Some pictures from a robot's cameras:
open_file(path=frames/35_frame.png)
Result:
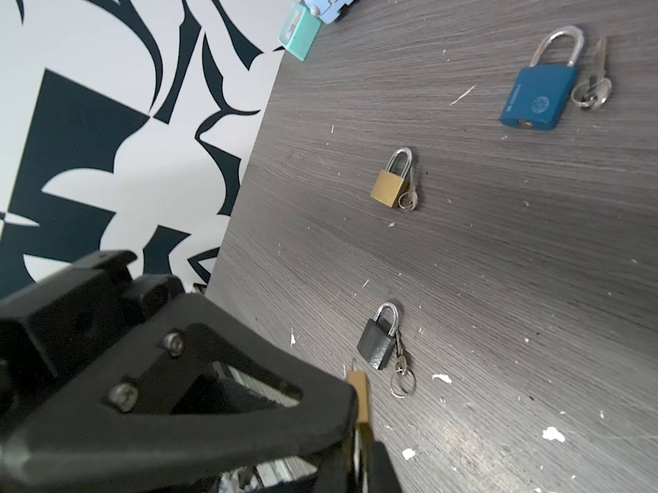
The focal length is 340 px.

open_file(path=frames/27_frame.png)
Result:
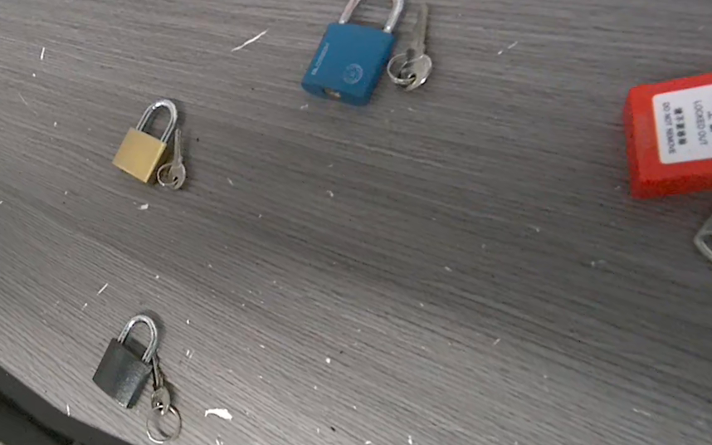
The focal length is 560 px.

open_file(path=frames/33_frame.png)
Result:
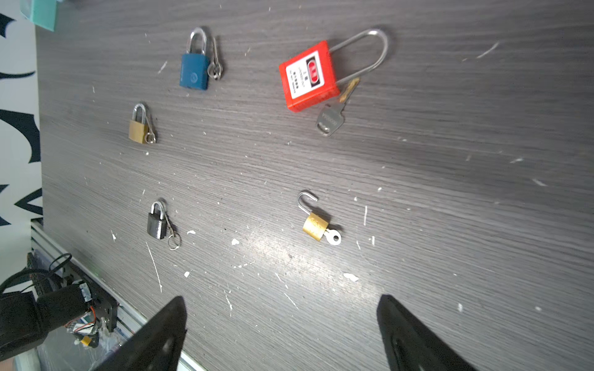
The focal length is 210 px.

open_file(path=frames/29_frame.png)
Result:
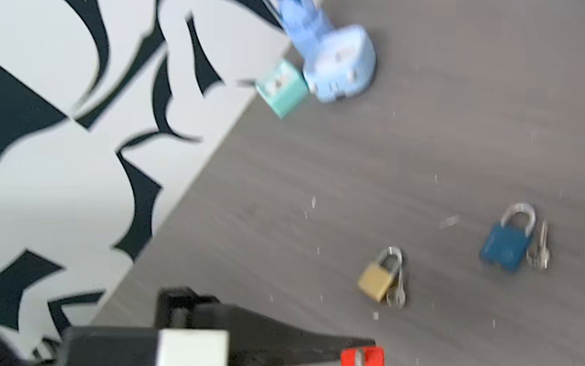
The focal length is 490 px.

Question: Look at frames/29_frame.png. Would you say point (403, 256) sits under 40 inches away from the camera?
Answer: yes

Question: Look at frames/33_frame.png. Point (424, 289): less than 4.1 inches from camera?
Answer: no

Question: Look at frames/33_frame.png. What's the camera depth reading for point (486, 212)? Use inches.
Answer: 5.9 inches

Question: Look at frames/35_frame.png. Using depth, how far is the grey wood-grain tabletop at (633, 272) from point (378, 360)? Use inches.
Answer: 7.1 inches

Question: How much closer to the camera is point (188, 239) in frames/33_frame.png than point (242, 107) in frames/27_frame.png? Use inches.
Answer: 2.3 inches

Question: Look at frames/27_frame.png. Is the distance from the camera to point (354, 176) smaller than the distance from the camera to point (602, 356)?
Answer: no

